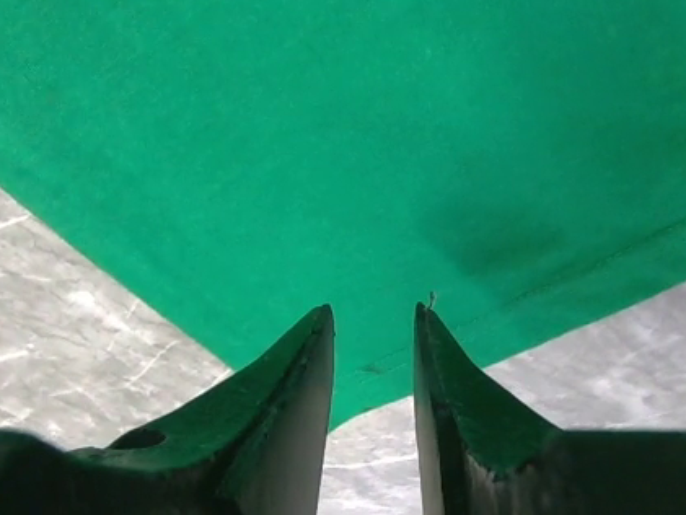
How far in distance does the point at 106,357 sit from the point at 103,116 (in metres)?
0.10

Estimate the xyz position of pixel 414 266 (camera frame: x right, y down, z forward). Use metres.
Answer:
(0.022, 0.003, 0.197)

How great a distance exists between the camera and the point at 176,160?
18.3 cm

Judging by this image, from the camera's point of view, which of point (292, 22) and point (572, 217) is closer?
point (292, 22)

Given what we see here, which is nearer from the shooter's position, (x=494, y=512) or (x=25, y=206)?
(x=494, y=512)

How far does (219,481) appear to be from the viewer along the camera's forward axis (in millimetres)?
63

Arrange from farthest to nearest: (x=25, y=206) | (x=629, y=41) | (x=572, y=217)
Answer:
(x=25, y=206)
(x=572, y=217)
(x=629, y=41)

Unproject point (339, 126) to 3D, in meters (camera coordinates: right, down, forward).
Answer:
(-0.001, -0.035, 0.169)

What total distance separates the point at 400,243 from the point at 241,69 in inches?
2.65

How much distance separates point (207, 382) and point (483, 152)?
141 mm

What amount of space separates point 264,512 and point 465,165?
0.12m

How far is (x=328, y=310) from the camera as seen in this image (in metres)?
0.15

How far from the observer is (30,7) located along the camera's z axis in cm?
15.9

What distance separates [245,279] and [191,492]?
0.516 feet

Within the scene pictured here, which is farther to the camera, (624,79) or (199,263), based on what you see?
(199,263)

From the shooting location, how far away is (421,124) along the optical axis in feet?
0.54

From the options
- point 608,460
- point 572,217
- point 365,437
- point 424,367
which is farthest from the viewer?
point 365,437

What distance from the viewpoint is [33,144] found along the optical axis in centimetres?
18.6

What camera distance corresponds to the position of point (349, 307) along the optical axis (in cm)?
21.2

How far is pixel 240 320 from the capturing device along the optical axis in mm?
223

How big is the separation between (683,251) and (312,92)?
4.56 inches

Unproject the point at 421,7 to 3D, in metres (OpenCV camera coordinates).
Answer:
(0.018, -0.058, 0.146)

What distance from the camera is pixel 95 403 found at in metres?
0.27
